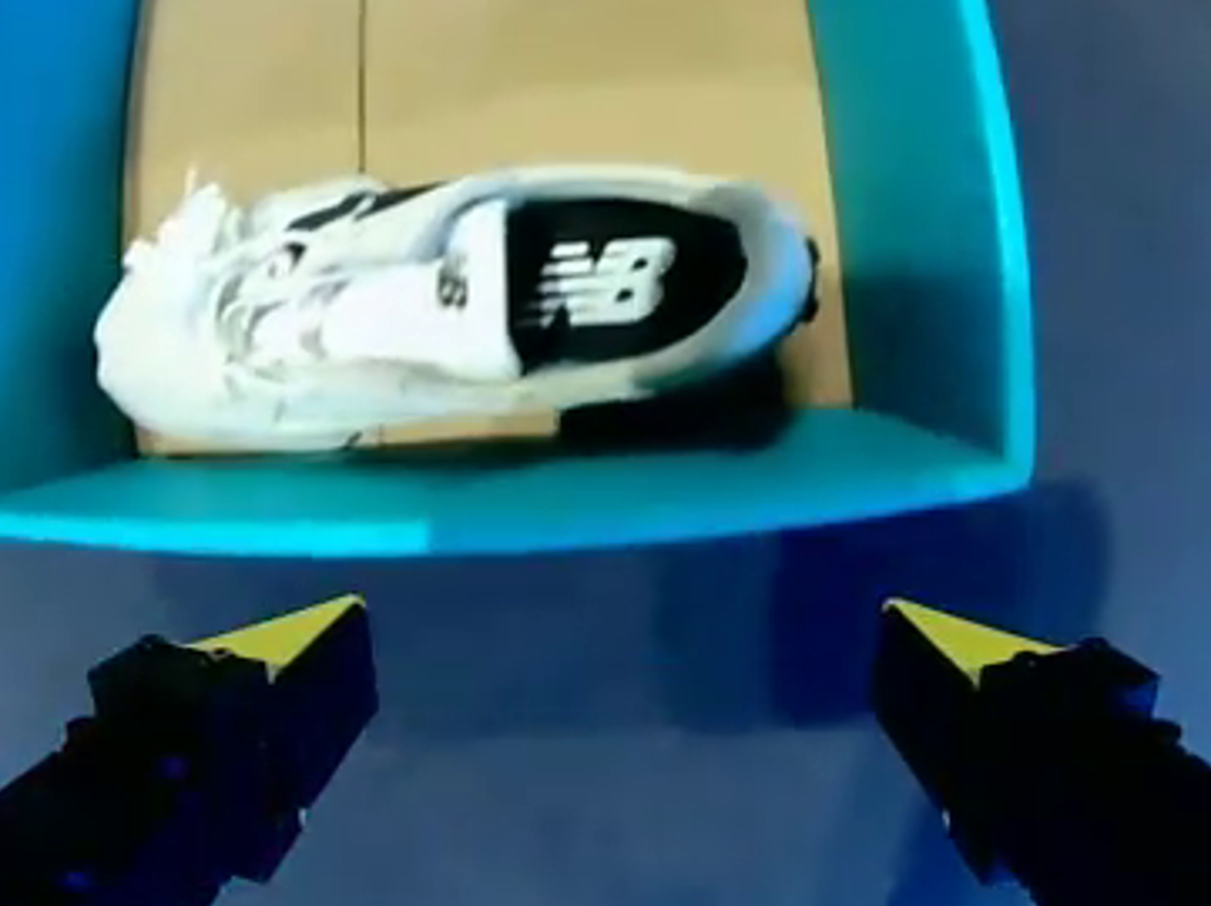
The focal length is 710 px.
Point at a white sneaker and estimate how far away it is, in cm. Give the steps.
Pixel: (317, 317)
Opposite edges: (448, 183), (461, 417)
Size in the image = √((461 − 448)² + (417 − 183)²) = 234 px
True size ≈ 6.8 cm
Depth = focal length × true size ÷ size in the image = 710 × 6.8 ÷ 234 = 20.6 cm
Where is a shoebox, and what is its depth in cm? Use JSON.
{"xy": [561, 1], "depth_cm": 29.4}
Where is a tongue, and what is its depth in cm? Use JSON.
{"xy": [434, 317], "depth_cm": 19.7}
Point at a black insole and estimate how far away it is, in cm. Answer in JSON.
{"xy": [615, 276], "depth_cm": 25.3}
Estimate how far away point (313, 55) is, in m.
0.29
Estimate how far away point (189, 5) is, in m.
0.29
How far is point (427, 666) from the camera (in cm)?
31.0
